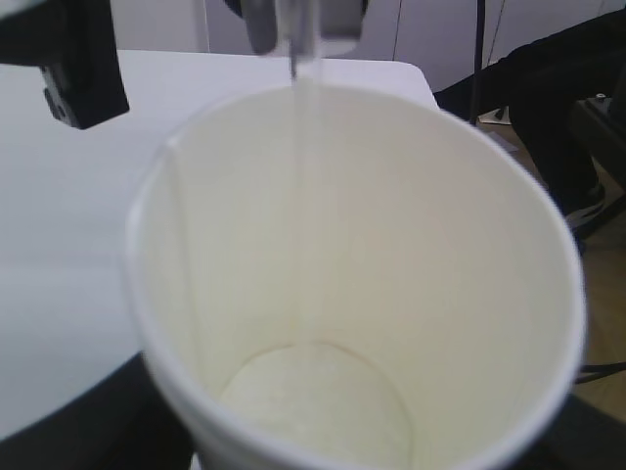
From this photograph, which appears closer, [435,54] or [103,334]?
[103,334]

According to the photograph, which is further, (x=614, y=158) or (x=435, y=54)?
(x=435, y=54)

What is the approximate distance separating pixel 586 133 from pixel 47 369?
1.211ft

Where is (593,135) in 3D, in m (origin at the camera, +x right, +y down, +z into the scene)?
(0.200, -0.060, 0.347)

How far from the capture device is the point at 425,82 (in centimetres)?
47.8

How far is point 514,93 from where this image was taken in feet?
4.26

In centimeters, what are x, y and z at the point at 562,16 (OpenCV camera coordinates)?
(92.8, -75.3, 180.3)

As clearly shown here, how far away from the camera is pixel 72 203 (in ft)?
1.02

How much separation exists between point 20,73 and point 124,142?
193 millimetres

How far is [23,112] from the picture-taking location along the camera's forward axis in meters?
0.41

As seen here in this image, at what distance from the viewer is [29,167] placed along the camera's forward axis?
340 millimetres

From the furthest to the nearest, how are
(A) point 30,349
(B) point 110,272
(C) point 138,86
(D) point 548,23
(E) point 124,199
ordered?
(D) point 548,23 → (C) point 138,86 → (E) point 124,199 → (B) point 110,272 → (A) point 30,349

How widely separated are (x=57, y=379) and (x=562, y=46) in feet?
4.69

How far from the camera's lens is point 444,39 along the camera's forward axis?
6.293 feet

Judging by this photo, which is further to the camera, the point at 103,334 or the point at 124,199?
the point at 124,199

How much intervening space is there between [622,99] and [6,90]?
1.659 feet

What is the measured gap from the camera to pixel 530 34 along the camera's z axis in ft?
6.08

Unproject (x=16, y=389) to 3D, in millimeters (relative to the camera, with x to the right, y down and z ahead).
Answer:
(-125, 72, 205)

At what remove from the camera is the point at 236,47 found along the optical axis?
89.49 inches

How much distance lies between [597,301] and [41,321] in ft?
4.42

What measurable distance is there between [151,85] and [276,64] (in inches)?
5.33

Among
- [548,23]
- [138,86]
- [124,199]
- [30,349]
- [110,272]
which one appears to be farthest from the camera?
[548,23]

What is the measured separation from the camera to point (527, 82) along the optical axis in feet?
4.14
